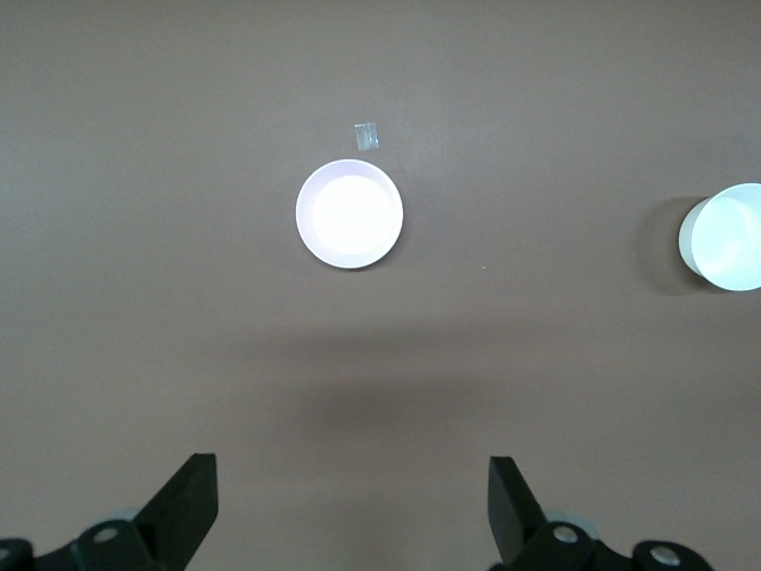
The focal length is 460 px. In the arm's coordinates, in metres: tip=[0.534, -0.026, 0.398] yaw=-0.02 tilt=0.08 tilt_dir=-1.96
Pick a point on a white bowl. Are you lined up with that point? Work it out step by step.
White bowl: pixel (350, 214)
Spot straight below the gripper: (385, 288)
Error right in the picture ≈ -0.040 m
Error up in the picture ≈ 0.090 m
Picture right, in the arm's axes = (cos(yaw), sin(yaw)) = (cos(-0.02), sin(-0.02)) = (1.000, -0.020)
Picture up, in the arm's axes = (-sin(yaw), cos(yaw)) = (0.020, 1.000)
Move = error right · picture right + error up · picture up = -0.040 · (1.000, -0.020) + 0.090 · (0.020, 1.000) = (-0.038, 0.091) m
New position = tip + move = (0.534, -0.026) + (-0.038, 0.091) = (0.496, 0.065) m
Length of the move = √((-0.038)² + 0.091²) = 0.099 m
Lined up (within 0.02 m)? 0.099 ≥ 0.02, so no
